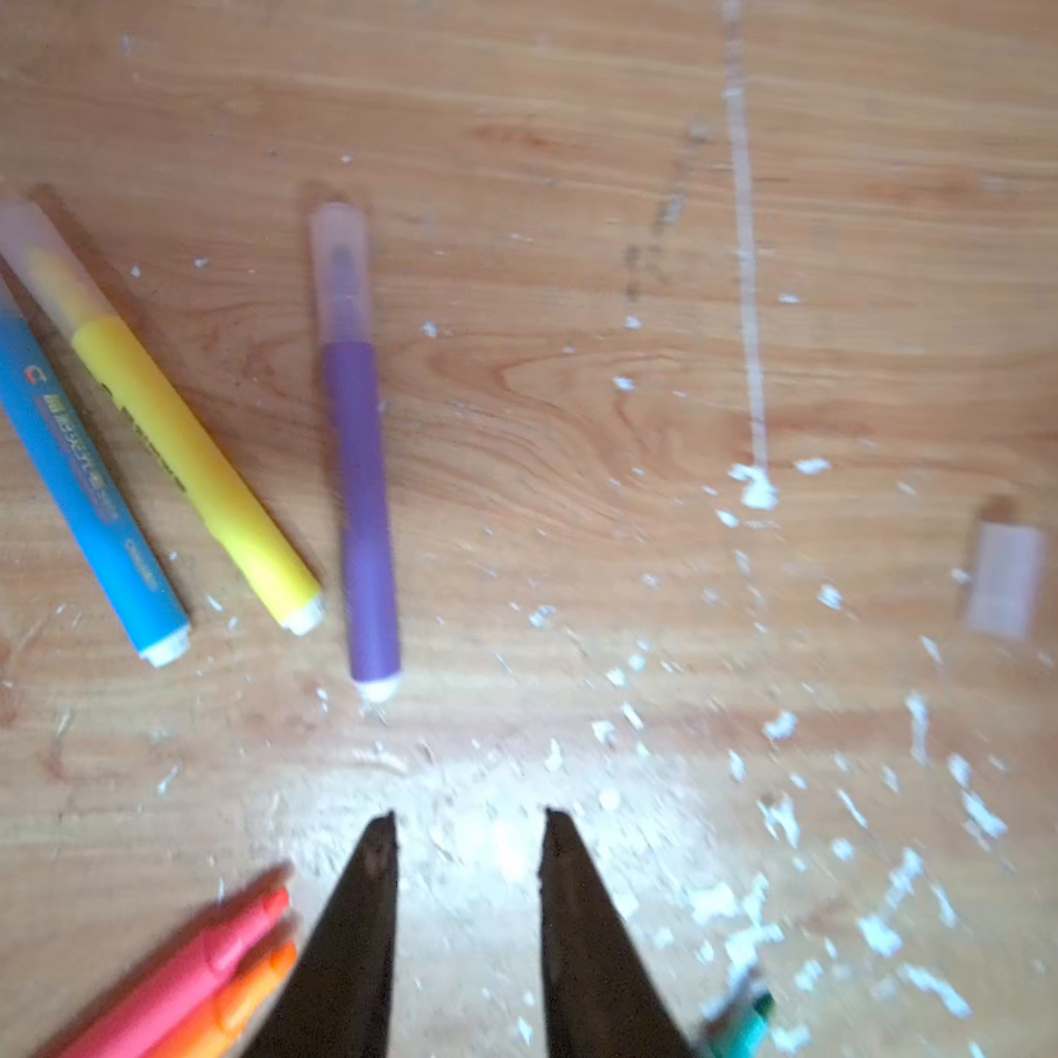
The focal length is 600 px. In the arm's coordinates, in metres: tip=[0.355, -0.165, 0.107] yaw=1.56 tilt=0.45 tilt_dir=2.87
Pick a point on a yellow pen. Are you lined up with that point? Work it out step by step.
Yellow pen: at (23, 233)
Spot straight below the gripper: (415, 669)
Offset right in the picture ≈ -0.106 m
Offset up in the picture ≈ 0.119 m
Picture right, in the arm's axes = (cos(yaw), sin(yaw)) = (cos(1.56), sin(1.56)) = (0.011, 1.000)
Picture up, in the arm's axes = (-sin(yaw), cos(yaw)) = (-1.000, 0.011)
Move = offset right × picture right + offset up × picture up = -0.106 × (0.011, 1.000) + 0.119 × (-1.000, 0.011) = (-0.120, -0.105) m
Goal = tip + move = (0.355, -0.165) + (-0.120, -0.105) = (0.235, -0.270) m
Length of the move = √((-0.120)² + (-0.105)²) = 0.159 m
Lined up (within 0.02 m)? 0.159 ≥ 0.02, so no
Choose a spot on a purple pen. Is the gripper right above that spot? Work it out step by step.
Purple pen: at (340, 226)
Spot straight below the gripper: (415, 669)
Offset right in the picture ≈ -0.021 m
Offset up in the picture ≈ 0.125 m
Picture right, in the arm's axes = (cos(yaw), sin(yaw)) = (cos(1.56), sin(1.56)) = (0.011, 1.000)
Picture up, in the arm's axes = (-sin(yaw), cos(yaw)) = (-1.000, 0.011)
Move = offset right × picture right + offset up × picture up = -0.021 × (0.011, 1.000) + 0.125 × (-1.000, 0.011) = (-0.125, -0.020) m
Goal = tip + move = (0.355, -0.165) + (-0.125, -0.020) = (0.230, -0.185) m
Length of the move = √((-0.125)² + (-0.020)²) = 0.127 m
Lined up (within 0.02 m)? 0.127 ≥ 0.02, so no
